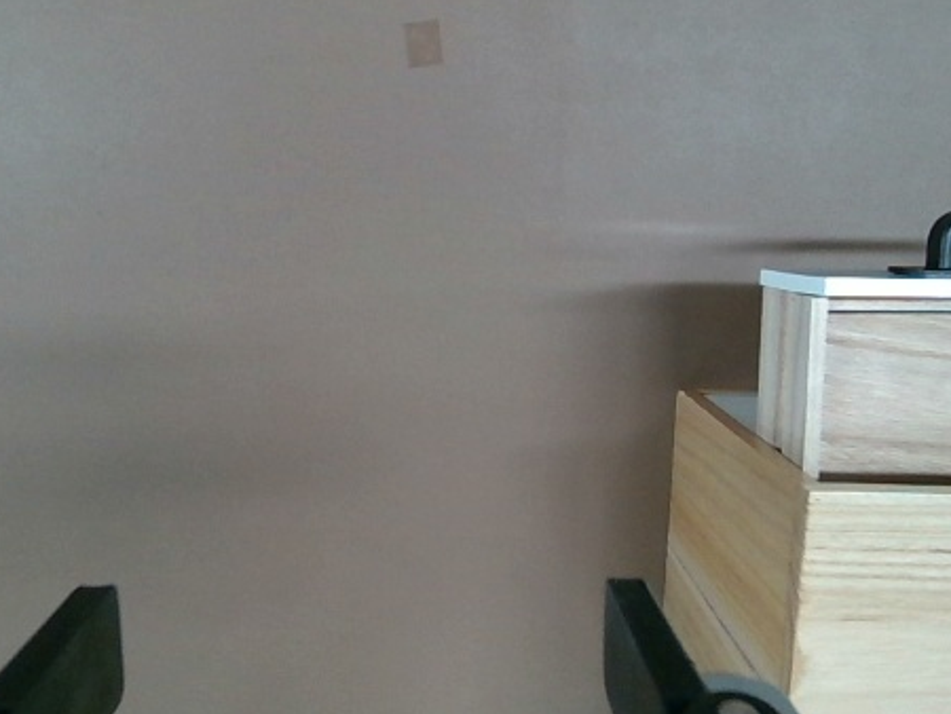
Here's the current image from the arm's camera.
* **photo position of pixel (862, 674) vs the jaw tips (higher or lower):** Lower.
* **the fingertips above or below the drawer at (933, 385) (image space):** Below.
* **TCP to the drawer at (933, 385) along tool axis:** 25.0 centimetres.
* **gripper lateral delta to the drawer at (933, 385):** 27.2 centimetres right.
